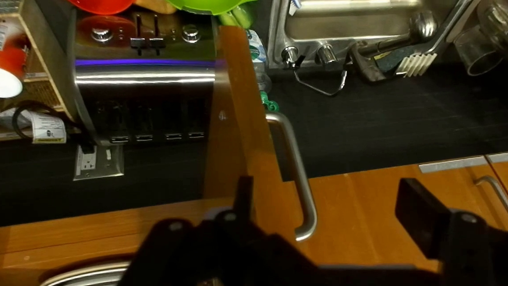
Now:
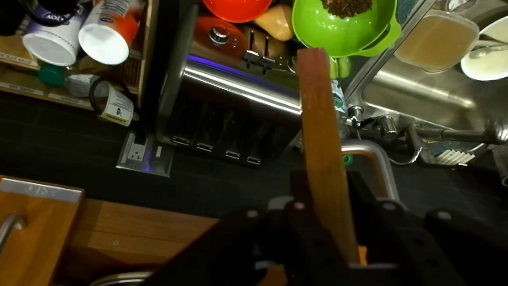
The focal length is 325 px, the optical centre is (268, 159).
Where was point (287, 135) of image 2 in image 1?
[209, 103]
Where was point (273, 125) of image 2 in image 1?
[191, 99]
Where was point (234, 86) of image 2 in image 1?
[133, 76]
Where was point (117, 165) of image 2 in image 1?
[74, 178]
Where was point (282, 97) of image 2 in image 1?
[185, 70]
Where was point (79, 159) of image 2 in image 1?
[40, 184]
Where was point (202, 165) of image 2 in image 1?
[153, 154]
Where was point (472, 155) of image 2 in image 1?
[433, 54]
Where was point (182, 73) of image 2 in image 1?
[76, 82]
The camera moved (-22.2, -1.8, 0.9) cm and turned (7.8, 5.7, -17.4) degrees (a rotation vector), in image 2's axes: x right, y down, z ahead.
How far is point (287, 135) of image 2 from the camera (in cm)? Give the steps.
Match in image 1: (209, 103)
Lens distortion: small
Corrected for the turn = (209, 103) rotated by (-7.8, -5.7, 17.4) degrees = (190, 127)
Parallax in x = 190 - 287 = -97 px
Pixels from centre = 190 - 268 = -78 px
Depth = (focal length * move right - pixels from centre * move ahead) / parallax = (325 * (-22.2) - (-78) * 0.9) / (-97) = (-7215 - (-70.2)) / (-97) = -7144.8 / (-97) = 73.7 cm
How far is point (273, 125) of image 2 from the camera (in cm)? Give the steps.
Match in image 1: (191, 99)
Lens distortion: small
Corrected for the turn = (191, 99) rotated by (-7.8, -5.7, 17.4) degrees = (174, 117)
Parallax in x = 174 - 273 = -99 px
Pixels from centre = 174 - 268 = -94 px
Depth = (focal length * move right - pixels from centre * move ahead) / parallax = (325 * (-22.2) - (-94) * 0.9) / (-99) = (-7215 - (-84.6)) / (-99) = -7130.4 / (-99) = 72.0 cm
